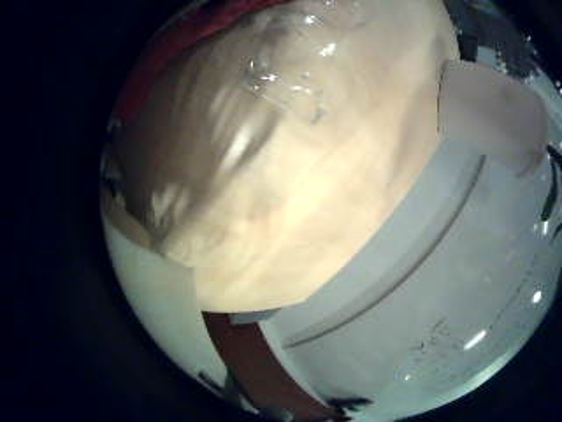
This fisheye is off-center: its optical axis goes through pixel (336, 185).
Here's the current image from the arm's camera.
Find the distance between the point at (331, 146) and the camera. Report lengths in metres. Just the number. 0.102
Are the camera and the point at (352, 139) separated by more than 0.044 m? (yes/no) yes
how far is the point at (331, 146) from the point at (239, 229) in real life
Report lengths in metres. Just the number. 0.101
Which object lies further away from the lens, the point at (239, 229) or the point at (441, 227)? point at (441, 227)
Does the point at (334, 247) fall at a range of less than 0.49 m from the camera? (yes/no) yes
